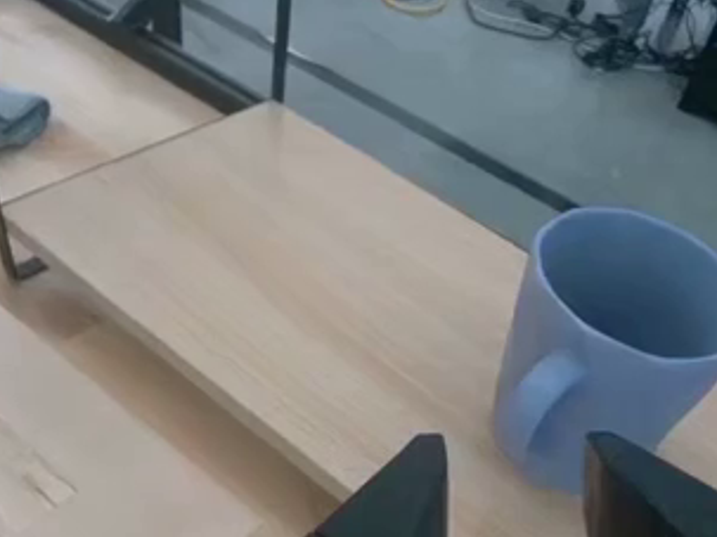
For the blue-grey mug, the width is 0.08 metres.
